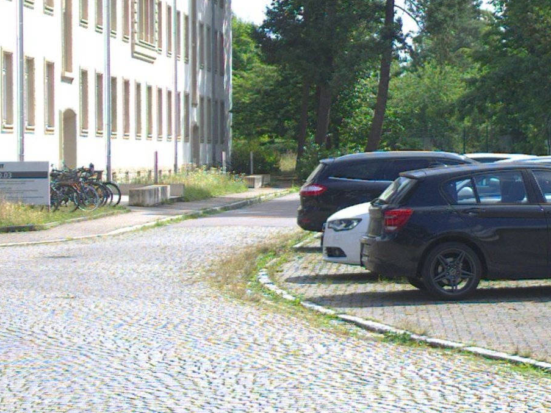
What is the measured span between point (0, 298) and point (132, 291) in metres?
1.65

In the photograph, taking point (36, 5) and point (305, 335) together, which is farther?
point (36, 5)

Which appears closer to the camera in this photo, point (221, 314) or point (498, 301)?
point (221, 314)

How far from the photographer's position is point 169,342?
16926mm

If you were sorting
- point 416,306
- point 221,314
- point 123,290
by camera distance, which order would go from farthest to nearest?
point 123,290, point 416,306, point 221,314

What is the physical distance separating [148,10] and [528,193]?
5535 cm

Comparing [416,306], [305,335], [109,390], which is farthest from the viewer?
[416,306]

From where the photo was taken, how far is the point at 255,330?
18316 mm

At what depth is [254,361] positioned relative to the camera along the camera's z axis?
1536 cm

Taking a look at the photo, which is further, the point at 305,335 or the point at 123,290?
the point at 123,290

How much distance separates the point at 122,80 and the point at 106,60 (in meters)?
2.91

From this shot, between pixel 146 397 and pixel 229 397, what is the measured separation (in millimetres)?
602

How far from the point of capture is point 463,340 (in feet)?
60.1

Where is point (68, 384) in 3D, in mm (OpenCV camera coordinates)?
(-1395, 1186, 14130)

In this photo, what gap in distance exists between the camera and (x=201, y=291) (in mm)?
23395

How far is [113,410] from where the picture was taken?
12.6 metres

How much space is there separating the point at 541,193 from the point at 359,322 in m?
3.43

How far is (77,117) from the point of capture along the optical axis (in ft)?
206

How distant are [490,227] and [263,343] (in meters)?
6.03

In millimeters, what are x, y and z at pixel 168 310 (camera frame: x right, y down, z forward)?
(-1041, 1007, 20392)

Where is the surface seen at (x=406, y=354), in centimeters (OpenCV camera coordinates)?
(102, 114, 1617)

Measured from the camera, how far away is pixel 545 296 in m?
22.6

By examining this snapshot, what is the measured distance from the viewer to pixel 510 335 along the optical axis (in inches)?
735
